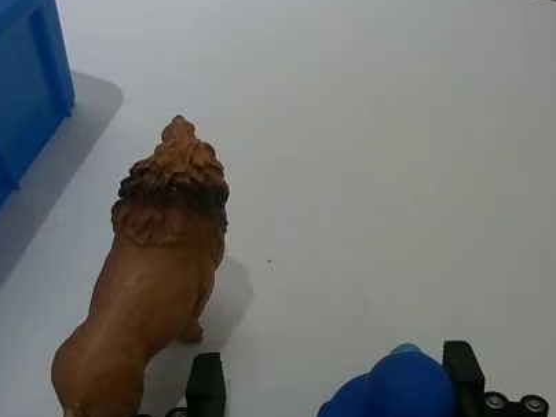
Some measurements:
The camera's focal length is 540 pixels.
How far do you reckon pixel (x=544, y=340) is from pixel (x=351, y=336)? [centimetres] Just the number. 8
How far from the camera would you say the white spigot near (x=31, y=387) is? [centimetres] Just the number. White spigot not found
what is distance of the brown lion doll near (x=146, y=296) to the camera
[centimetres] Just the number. 15
